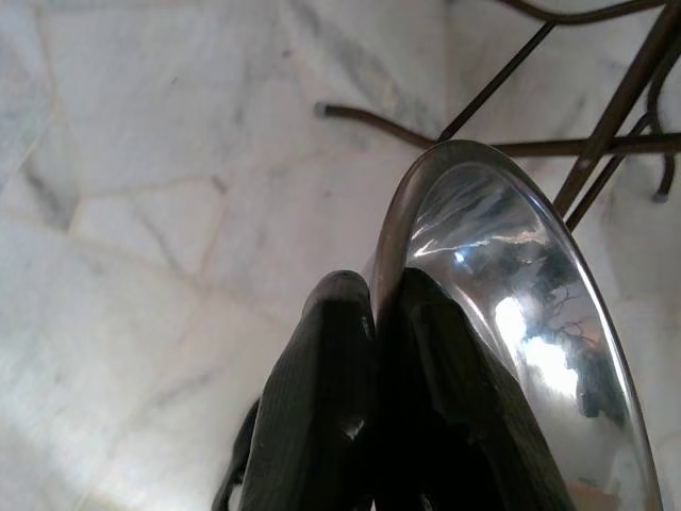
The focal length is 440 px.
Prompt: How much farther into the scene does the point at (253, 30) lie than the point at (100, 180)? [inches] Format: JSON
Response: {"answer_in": 4.8}

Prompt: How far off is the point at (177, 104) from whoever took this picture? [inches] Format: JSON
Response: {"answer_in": 28.3}

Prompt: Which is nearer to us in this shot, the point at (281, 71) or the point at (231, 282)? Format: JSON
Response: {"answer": "point at (231, 282)"}

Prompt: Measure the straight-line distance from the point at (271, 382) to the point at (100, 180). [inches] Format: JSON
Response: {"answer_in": 28.1}

